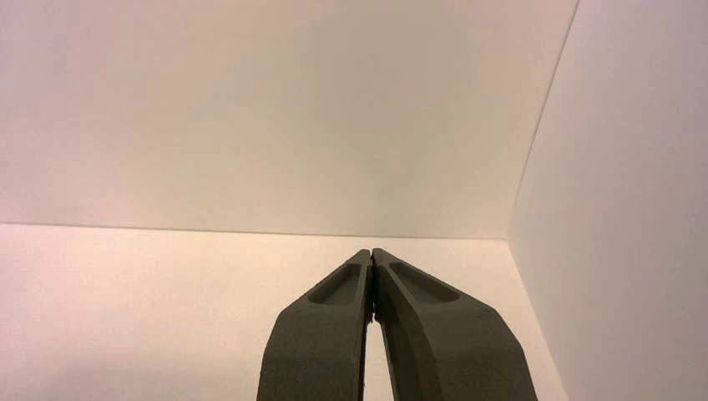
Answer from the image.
### What's the camera depth reading for the point at (168, 230)? A rough figure will do.
71 cm

### Give me the range from the camera to the point at (27, 271). A rough figure will do.
62 cm

### I'd like to know which is nearer the camera: the point at (268, 241) or the point at (66, 59).
The point at (66, 59)

### So how far away from us is the point at (506, 158) in this picture? A rough figure will do.
57 cm

### Is the point at (40, 124) farther from the camera than the point at (337, 344)?
Yep

### What distance separates the point at (168, 230) from the point at (337, 344)? A rough figure will do.
73 cm

